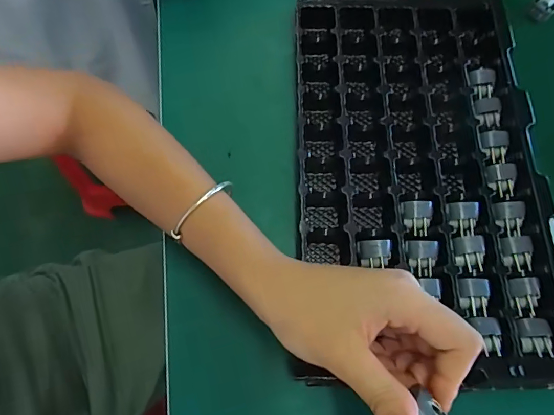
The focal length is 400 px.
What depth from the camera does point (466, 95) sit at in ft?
1.20

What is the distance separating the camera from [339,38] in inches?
15.25

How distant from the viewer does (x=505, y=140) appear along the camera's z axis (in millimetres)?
351

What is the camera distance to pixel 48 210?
107.2 cm

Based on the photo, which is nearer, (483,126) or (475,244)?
(475,244)

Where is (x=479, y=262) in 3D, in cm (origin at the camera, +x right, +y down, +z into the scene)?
(15.8, 4.4, 31.6)

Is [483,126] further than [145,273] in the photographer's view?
No

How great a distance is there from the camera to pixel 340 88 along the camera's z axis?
1.186ft

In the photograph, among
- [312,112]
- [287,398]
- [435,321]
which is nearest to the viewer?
[435,321]

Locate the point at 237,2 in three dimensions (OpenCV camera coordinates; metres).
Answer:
(-0.043, -0.225, 0.449)

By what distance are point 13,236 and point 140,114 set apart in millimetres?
932

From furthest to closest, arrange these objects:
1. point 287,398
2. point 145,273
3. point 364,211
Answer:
point 145,273
point 364,211
point 287,398

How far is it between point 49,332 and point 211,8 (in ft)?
1.28

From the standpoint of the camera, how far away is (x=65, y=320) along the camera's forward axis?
17.11 inches

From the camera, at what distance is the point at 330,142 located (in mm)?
372

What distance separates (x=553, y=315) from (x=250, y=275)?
22.8cm

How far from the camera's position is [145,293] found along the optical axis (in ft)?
1.59

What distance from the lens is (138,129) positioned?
0.31m

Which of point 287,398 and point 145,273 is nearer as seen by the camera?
point 287,398

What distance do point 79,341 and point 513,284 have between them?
1.408 ft

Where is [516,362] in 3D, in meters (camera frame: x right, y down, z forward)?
(0.168, 0.108, 0.279)

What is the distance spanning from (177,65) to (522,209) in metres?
0.35

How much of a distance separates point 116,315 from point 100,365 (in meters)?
0.06
